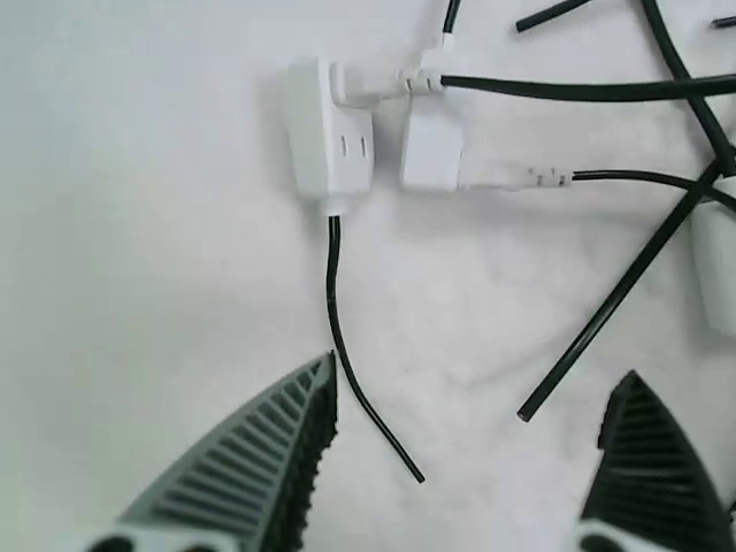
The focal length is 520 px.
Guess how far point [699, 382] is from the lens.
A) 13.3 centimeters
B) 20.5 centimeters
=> B)
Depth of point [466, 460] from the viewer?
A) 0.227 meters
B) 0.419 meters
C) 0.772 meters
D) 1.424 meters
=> A)
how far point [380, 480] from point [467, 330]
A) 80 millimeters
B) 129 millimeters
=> A)
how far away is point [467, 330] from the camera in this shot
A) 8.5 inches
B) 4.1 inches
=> A)
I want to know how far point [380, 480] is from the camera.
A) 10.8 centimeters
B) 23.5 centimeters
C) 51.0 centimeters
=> B)
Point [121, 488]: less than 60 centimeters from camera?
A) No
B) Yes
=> B)
